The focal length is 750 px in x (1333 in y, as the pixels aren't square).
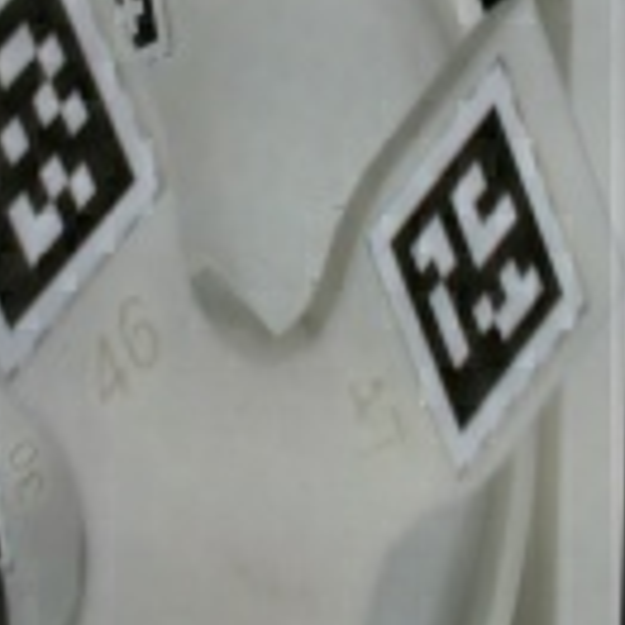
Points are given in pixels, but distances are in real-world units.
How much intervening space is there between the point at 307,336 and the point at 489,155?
1.20 inches

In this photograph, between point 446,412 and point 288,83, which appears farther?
point 288,83

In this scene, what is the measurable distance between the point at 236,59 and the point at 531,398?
0.115m

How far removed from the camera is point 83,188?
97mm

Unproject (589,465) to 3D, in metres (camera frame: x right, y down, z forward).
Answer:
(0.075, 0.023, 0.212)

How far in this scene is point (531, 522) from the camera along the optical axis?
223mm

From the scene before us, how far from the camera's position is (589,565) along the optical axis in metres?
0.214

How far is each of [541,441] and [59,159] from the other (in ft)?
0.523

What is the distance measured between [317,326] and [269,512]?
16 millimetres

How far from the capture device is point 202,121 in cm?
20.5

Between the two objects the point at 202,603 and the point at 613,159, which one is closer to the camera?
the point at 202,603

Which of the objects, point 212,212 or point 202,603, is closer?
point 202,603

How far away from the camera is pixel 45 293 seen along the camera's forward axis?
0.097 meters

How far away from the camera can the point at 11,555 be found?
0.658 ft

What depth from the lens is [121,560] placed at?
0.333 feet

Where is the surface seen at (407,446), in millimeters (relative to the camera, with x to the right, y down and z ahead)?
(14, 11, 110)

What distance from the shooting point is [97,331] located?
9.9cm

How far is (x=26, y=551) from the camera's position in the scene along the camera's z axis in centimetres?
20.1

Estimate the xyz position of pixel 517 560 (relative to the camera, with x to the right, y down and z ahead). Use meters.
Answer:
(0.059, 0.040, 0.222)

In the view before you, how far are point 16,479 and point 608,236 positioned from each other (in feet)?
0.499

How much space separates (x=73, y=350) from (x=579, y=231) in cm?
7.4
